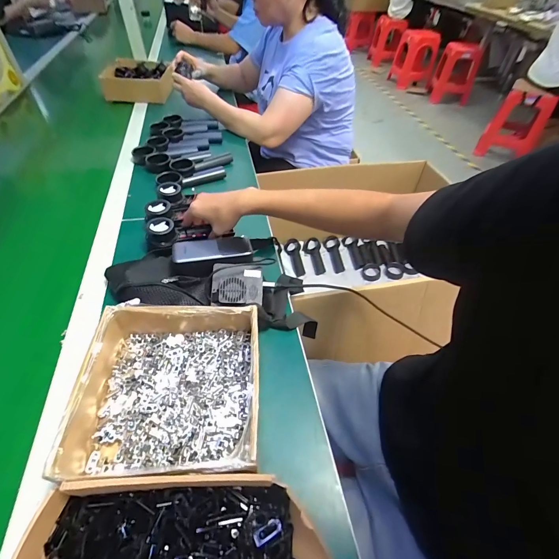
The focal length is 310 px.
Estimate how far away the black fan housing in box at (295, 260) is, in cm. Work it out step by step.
Edges: (288, 239), (304, 275)
Physical size ≈ 13.2 cm
Size in the image = √((304 − 288)² + (275 − 239)²) = 39 px
Depth = focal length × physical size / size in the image = 310 × 13.2 / 39 = 104.9 cm
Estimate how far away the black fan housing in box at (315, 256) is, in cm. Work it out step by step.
Edges: (308, 239), (324, 272)
Physical size ≈ 13.0 cm
Size in the image = √((324 − 308)² + (272 − 239)²) = 37 px
Depth = focal length × physical size / size in the image = 310 × 13.0 / 37 = 108.9 cm
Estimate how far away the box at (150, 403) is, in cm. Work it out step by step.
Edges: (45, 466), (257, 466)
Physical size ≈ 25.2 cm
Size in the image = 257 − 45 = 212 px
Depth = focal length × physical size / size in the image = 310 × 25.2 / 212 = 36.8 cm
